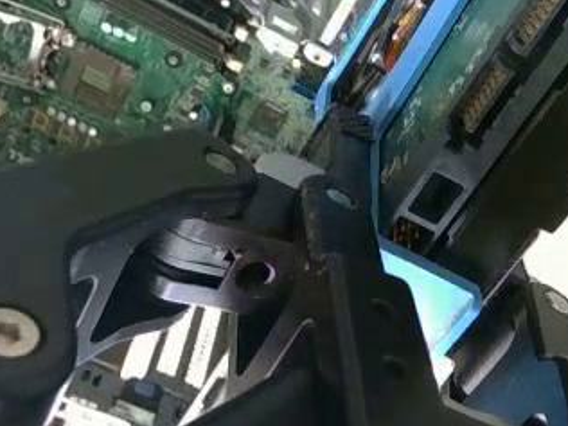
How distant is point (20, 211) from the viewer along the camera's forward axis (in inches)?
3.35

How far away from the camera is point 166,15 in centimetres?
44.9

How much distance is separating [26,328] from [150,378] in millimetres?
424

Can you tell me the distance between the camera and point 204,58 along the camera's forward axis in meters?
0.46

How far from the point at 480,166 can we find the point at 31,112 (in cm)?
43.6

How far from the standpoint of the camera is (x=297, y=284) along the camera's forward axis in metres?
0.10

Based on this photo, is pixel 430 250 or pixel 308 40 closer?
pixel 430 250

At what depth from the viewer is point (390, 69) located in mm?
162

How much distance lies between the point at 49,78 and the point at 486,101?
41.7 cm

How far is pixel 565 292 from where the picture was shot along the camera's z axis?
565 mm

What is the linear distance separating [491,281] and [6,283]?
0.274 feet

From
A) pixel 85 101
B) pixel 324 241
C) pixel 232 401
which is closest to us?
pixel 232 401

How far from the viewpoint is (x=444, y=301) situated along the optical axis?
12.4cm

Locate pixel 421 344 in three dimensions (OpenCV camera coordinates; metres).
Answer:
(0.017, 0.016, 0.086)

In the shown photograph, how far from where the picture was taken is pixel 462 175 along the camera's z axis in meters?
0.12

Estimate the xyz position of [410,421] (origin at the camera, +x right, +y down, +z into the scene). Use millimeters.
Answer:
(13, 22, 74)

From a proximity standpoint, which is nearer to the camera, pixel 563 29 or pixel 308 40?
pixel 563 29

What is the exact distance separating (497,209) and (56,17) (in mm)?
405

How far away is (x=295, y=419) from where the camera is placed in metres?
0.08

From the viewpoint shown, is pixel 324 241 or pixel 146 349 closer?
pixel 324 241

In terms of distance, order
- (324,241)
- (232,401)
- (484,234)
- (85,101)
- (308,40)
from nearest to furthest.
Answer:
(232,401)
(324,241)
(484,234)
(308,40)
(85,101)

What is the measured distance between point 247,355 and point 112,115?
0.41m

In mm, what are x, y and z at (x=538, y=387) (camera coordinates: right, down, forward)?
(37, 25, 100)
